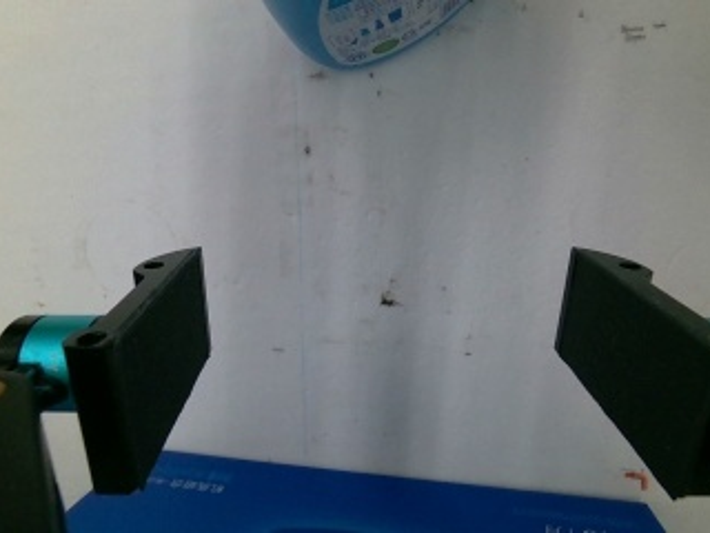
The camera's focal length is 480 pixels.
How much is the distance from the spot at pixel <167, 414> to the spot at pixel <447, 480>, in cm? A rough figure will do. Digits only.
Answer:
18
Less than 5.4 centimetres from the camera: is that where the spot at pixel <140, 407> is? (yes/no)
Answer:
No
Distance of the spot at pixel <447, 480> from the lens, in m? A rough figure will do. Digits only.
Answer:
0.23
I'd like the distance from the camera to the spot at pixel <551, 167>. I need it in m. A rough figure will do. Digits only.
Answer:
0.20
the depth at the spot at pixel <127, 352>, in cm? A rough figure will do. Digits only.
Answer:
7
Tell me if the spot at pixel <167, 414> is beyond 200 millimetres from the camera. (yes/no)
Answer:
No
